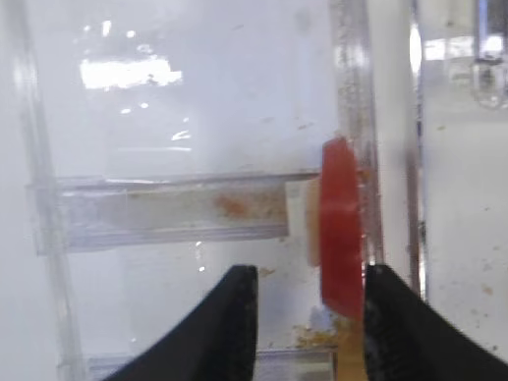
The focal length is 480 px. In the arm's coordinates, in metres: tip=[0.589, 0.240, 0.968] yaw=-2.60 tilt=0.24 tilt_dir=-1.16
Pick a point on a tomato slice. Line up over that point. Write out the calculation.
Tomato slice: at (340, 218)
Where the gripper would land: (302, 227)
Offset right in the picture ≈ 0.014 m
Offset up in the picture ≈ 0.008 m
Picture right, in the arm's axes = (cos(yaw), sin(yaw)) = (cos(-2.60), sin(-2.60)) = (-0.857, -0.516)
Picture up, in the arm's axes = (-sin(yaw), cos(yaw)) = (0.516, -0.857)
Move = offset right · picture right + offset up · picture up = 0.014 · (-0.857, -0.516) + 0.008 · (0.516, -0.857) = (-0.008, -0.014) m
Goal = tip + move = (0.589, 0.240) + (-0.008, -0.014) = (0.581, 0.226) m
Length of the move = √((-0.008)² + (-0.014)²) = 0.016 m
Lined up already (within 0.02 m)? 0.016 < 0.02, so yes
